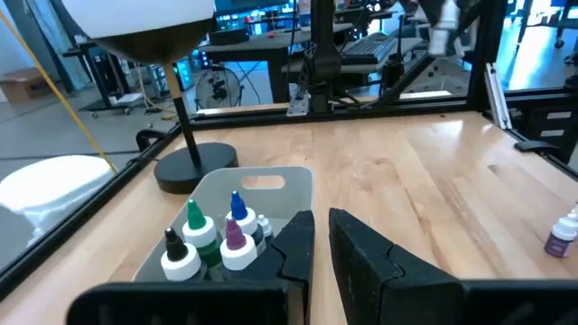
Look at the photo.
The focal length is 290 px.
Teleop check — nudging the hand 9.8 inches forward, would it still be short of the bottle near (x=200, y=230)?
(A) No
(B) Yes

A

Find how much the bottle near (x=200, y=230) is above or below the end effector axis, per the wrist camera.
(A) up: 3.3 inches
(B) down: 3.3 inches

B

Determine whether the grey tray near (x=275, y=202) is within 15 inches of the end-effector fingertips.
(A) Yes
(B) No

A

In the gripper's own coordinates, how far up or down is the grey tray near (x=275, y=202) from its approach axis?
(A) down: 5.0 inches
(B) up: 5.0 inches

A

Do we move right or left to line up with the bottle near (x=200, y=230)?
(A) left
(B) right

A

